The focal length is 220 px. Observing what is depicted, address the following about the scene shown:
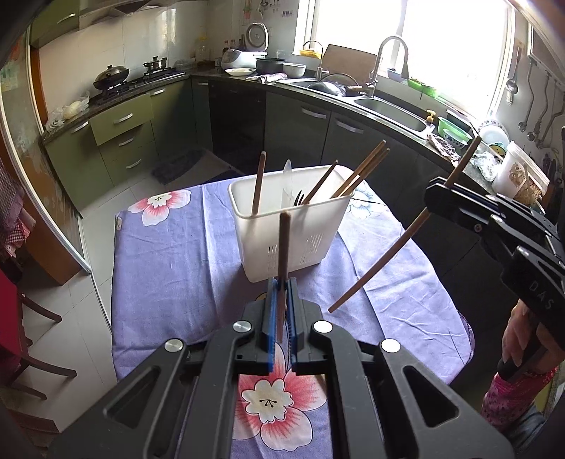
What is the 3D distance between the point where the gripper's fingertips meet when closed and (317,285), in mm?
223

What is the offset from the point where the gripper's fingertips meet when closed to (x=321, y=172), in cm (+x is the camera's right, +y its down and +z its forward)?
(5.5, -11.4, 14.9)

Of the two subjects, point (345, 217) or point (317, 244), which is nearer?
point (317, 244)

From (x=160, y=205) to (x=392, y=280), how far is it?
49.8 cm

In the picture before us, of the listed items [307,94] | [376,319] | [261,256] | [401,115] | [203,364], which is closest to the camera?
[203,364]

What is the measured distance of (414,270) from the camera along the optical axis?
366 mm

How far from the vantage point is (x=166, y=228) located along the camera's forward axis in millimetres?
389

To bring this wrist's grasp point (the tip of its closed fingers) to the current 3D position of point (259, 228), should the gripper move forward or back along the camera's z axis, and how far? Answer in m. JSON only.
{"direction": "forward", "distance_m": 0.099}

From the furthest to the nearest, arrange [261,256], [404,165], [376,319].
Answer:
1. [404,165]
2. [376,319]
3. [261,256]

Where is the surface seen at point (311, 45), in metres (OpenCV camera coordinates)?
(0.230, -1.366, 1.148)

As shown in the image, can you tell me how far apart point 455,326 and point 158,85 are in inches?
77.25

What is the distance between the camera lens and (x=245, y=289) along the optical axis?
1.065ft

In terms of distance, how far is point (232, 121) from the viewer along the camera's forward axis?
129.7cm

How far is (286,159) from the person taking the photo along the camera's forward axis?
117.2 centimetres

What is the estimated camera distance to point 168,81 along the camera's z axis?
46.45 inches

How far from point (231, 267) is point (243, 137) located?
1.206 meters

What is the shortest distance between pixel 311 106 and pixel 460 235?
839mm

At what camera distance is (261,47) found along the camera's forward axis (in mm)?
1192

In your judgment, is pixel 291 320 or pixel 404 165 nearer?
pixel 291 320

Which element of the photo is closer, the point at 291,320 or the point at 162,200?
the point at 291,320

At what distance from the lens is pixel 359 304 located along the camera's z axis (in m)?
0.318

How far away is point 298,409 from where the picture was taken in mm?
213

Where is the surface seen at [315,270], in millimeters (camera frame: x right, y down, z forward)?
(57, 65, 356)

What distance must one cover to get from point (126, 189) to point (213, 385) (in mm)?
1998

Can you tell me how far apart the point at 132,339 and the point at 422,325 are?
1.560 ft

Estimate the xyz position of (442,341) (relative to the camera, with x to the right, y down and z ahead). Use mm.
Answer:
(288, 196, 270)

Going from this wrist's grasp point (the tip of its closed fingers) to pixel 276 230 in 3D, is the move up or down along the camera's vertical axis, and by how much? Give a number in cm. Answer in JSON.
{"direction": "up", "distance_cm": 3.6}
